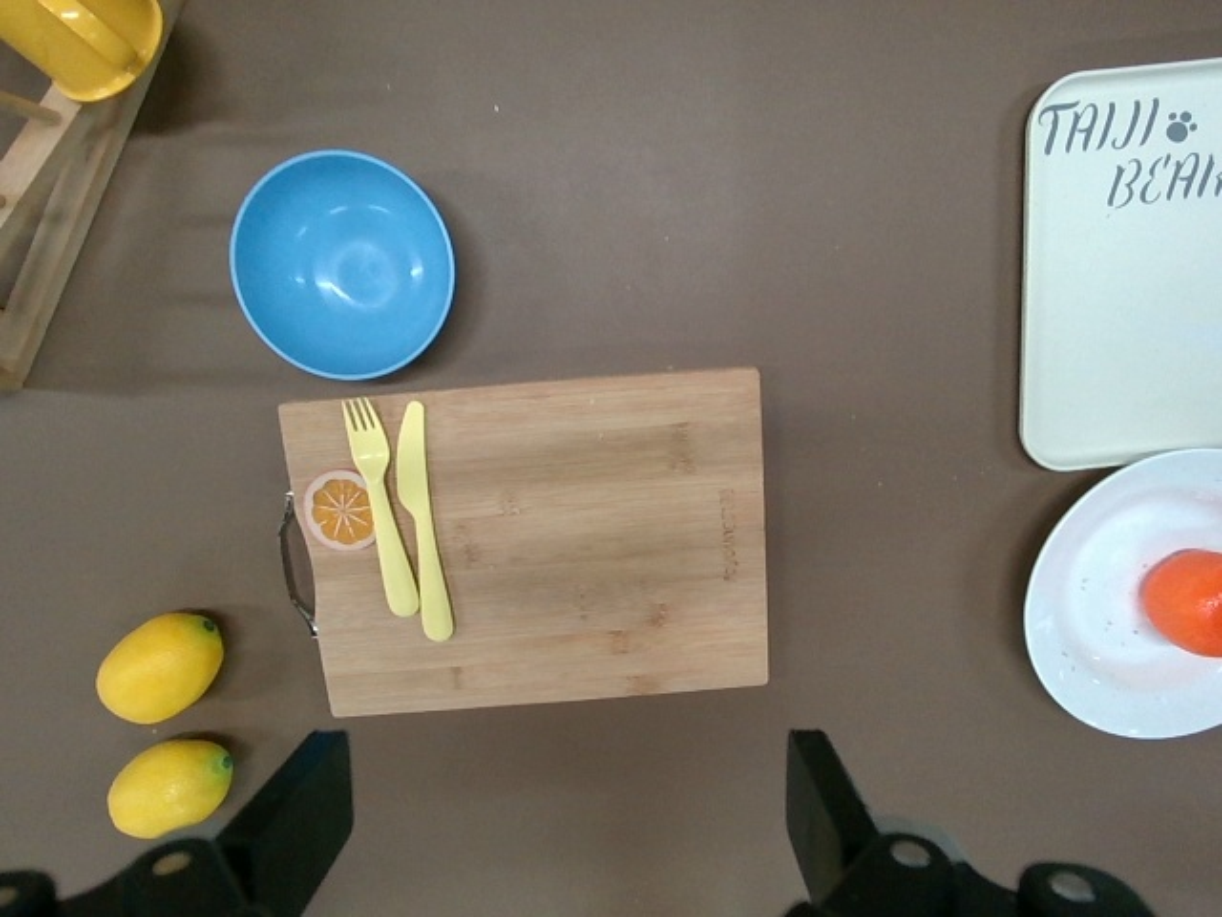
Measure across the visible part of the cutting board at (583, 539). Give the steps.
Actual span ≈ 32.3 cm
Edges: (309, 558), (762, 527)
Span in the image = sqrt((762 - 309)^2 + (558 - 527)^2) = 454 px
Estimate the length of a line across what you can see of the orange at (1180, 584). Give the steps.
Actual span ≈ 7.0 cm
Edges: (1180, 551), (1180, 646)
Span in the image = 646 - 551 = 95 px
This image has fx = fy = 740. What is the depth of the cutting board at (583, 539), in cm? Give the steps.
Distance from the camera = focal length * actual span / span in the image = 740 * 32.3 / 454 = 52.6 cm
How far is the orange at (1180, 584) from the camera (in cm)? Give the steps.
Distance from the camera = focal length * actual span / span in the image = 740 * 7.0 / 95 = 54.5 cm
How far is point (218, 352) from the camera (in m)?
0.51
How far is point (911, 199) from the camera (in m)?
0.50
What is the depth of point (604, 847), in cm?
59.3
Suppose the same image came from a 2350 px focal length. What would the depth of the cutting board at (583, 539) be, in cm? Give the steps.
Distance from the camera = focal length * actual span / span in the image = 2350 * 32.3 / 454 = 167.2 cm
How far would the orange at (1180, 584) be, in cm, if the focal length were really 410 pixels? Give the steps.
Distance from the camera = focal length * actual span / span in the image = 410 * 7.0 / 95 = 30.2 cm
